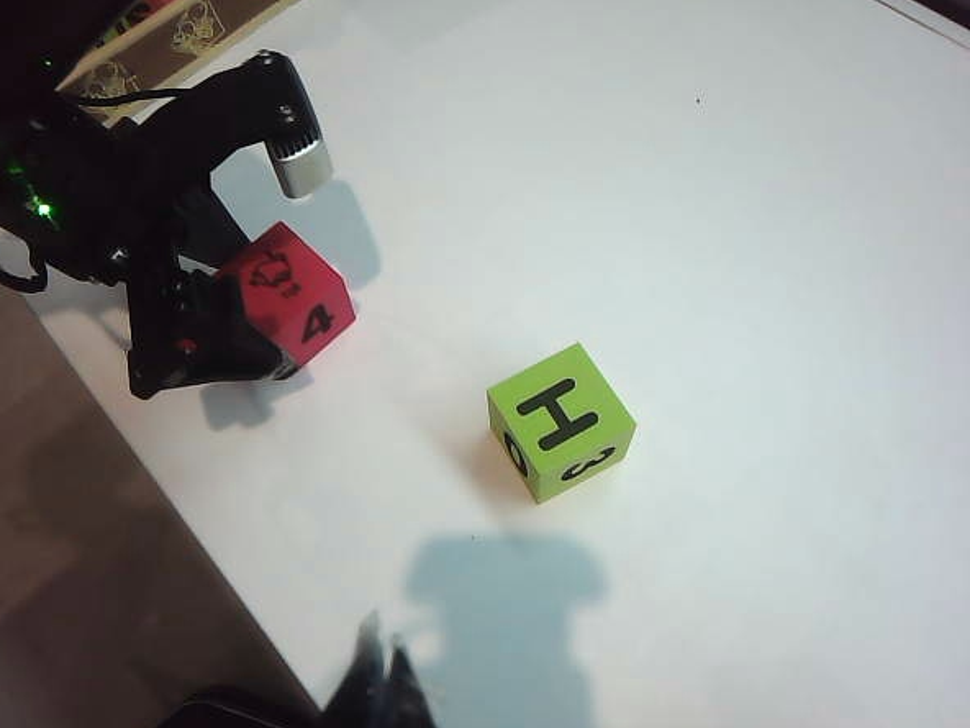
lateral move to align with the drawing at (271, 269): 9.3 centimetres to the left
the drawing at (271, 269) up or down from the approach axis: down
